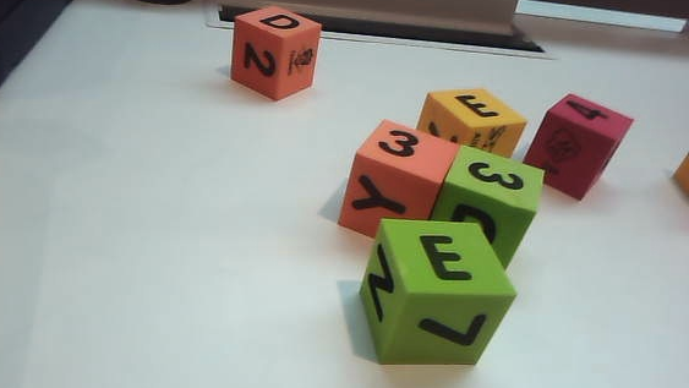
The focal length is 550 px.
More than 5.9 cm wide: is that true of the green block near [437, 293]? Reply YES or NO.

YES

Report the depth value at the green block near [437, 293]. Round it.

approximately 24 cm

